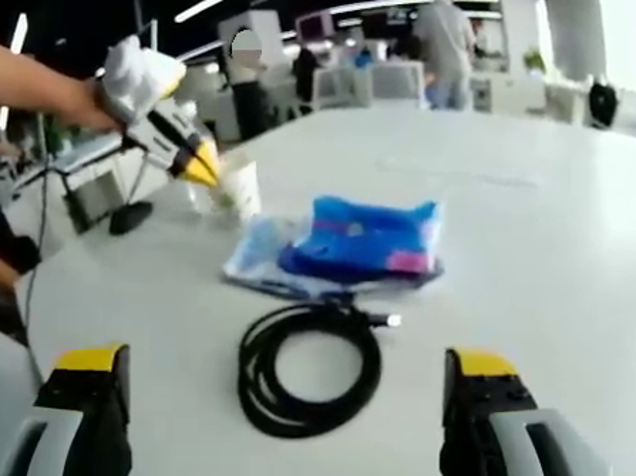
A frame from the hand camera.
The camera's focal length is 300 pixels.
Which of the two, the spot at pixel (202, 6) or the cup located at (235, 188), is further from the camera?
The spot at pixel (202, 6)
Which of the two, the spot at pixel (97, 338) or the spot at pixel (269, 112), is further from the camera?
The spot at pixel (269, 112)
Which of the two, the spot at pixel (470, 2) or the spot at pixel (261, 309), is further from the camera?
The spot at pixel (470, 2)
